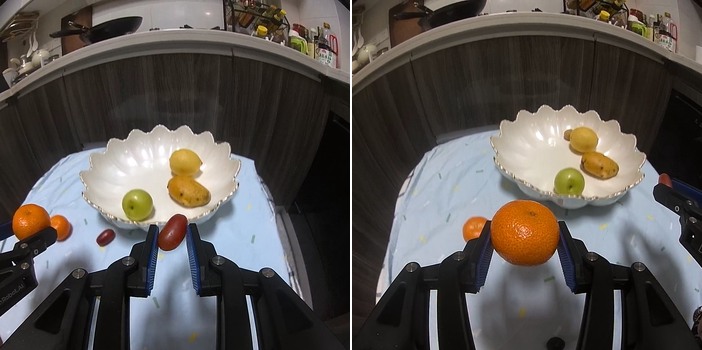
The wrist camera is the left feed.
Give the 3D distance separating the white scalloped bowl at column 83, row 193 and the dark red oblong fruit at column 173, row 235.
17.3 centimeters

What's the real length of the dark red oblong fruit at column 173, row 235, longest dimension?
3.0 centimeters

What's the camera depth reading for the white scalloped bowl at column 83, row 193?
22.3 centimeters

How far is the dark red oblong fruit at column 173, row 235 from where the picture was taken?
11.3 centimeters

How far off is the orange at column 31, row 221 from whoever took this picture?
11.4 centimeters

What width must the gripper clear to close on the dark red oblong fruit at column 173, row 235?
1.7 centimeters

